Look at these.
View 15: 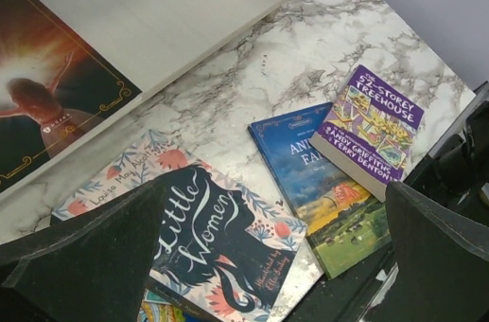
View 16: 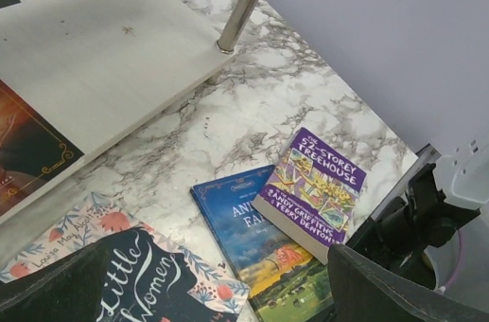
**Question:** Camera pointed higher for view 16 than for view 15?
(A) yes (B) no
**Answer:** A

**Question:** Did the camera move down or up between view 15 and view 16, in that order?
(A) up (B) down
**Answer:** A

